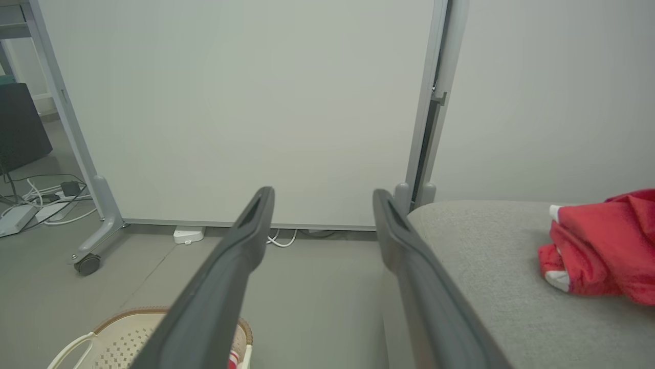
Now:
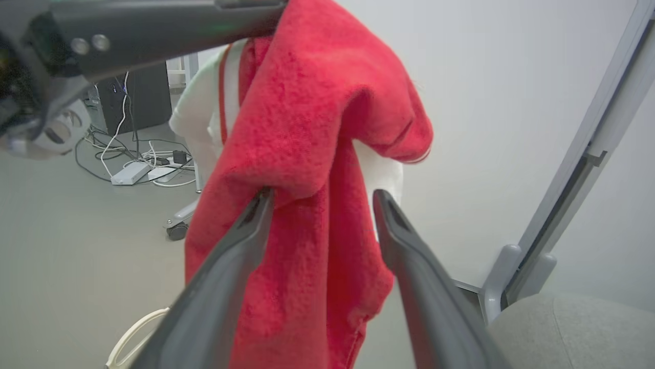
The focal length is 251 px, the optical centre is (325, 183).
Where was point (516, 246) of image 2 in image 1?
[404, 183]
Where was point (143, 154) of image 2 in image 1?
[24, 196]
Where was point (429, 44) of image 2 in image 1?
[291, 25]
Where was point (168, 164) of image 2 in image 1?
[58, 199]
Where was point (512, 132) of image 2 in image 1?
[376, 91]
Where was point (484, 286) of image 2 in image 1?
hidden
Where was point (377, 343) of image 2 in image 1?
[315, 298]
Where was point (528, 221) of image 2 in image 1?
[407, 161]
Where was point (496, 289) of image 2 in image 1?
hidden
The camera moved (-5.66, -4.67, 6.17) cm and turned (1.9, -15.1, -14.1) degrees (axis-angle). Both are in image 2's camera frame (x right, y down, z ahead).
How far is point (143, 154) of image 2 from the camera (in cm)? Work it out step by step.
Same point in image 1: (24, 196)
Lens distortion: too large to triangulate
Depth by eye ≈ 133.1 cm
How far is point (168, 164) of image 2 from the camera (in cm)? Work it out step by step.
Same point in image 1: (58, 199)
Lens distortion: too large to triangulate
Depth by eye ≈ 125.6 cm
